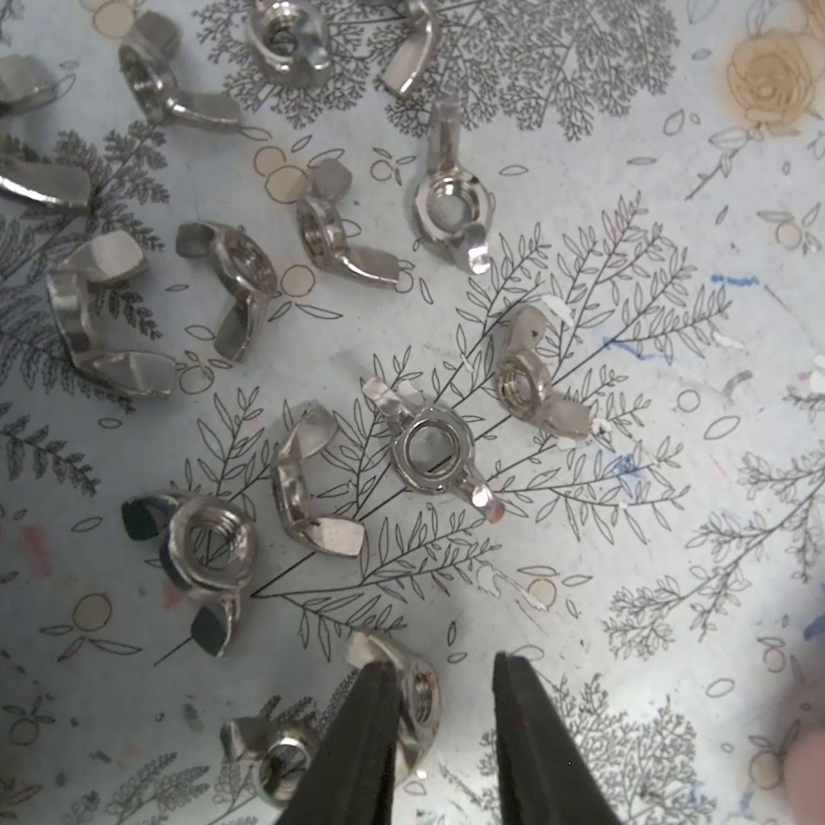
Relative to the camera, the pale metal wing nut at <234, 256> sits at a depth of 4 in.
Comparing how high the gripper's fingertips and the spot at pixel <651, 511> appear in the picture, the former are lower.
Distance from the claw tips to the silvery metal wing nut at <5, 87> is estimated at 6 in.
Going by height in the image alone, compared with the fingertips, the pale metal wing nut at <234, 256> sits higher.
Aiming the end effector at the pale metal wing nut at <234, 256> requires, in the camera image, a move up.
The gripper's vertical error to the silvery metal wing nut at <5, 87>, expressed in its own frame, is 4 in up.
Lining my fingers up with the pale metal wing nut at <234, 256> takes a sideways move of 2 in left.
